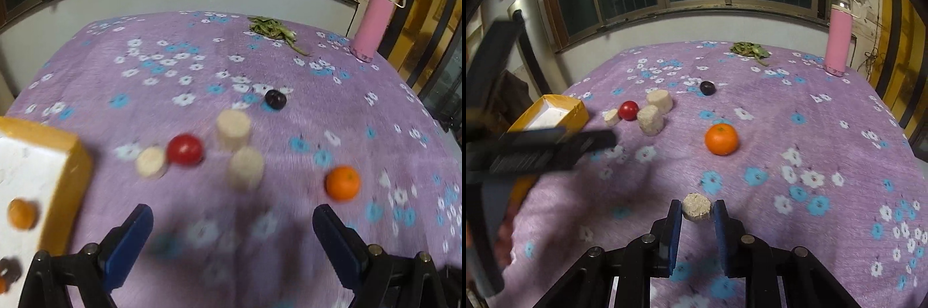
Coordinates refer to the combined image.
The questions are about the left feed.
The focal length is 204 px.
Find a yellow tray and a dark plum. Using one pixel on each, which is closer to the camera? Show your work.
Yellow tray: at (76, 165), depth: about 13.7 cm
Dark plum: at (275, 99), depth: about 23.2 cm
Compare the depths: 13.7 < 23.2
Answer: yellow tray
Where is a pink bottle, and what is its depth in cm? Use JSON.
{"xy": [375, 22], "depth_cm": 32.4}
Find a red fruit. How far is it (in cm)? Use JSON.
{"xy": [185, 149], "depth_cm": 16.6}
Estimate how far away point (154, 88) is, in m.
0.245
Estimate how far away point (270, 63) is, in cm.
31.1
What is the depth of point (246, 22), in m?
0.418
